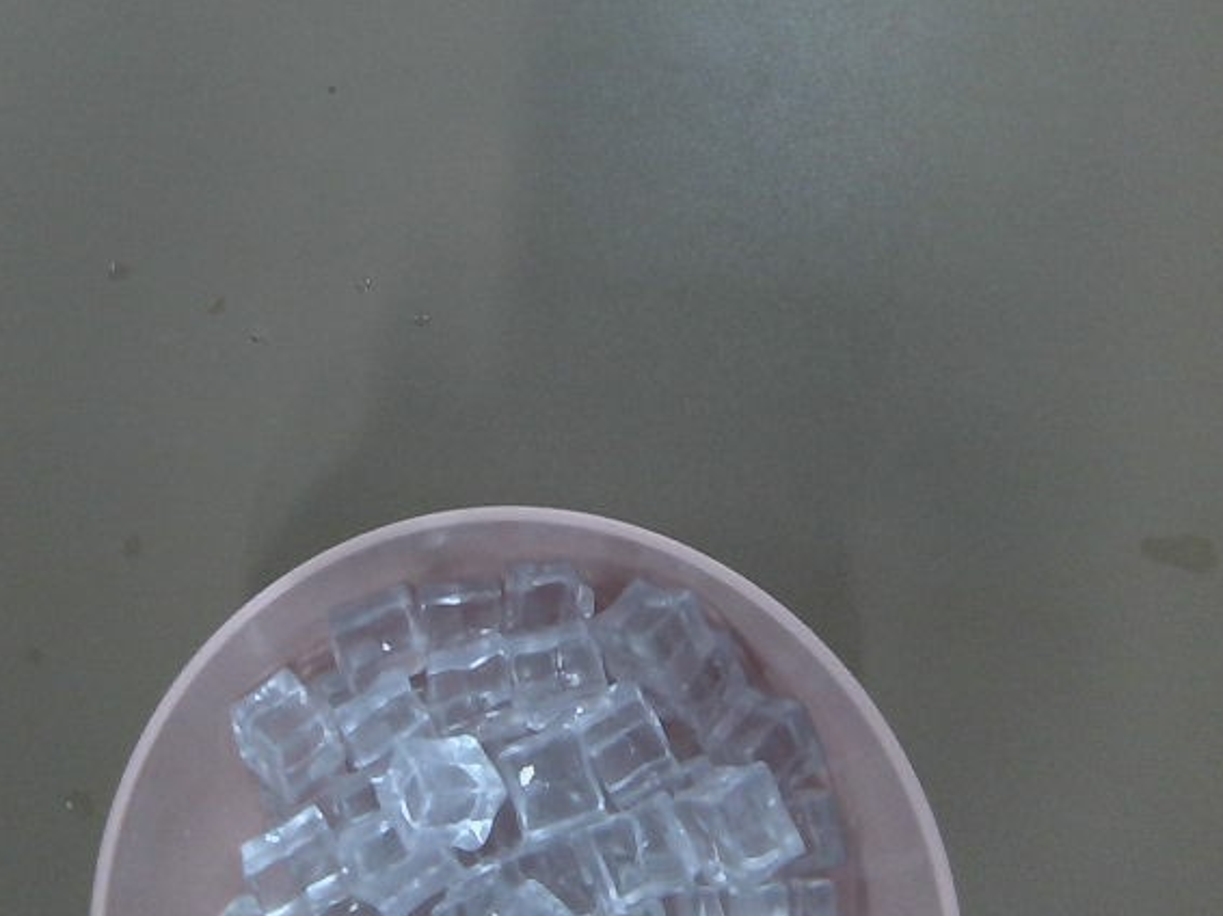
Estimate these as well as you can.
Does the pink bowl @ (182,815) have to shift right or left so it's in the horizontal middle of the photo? right
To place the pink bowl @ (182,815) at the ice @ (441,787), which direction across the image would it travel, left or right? right
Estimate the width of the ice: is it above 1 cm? yes
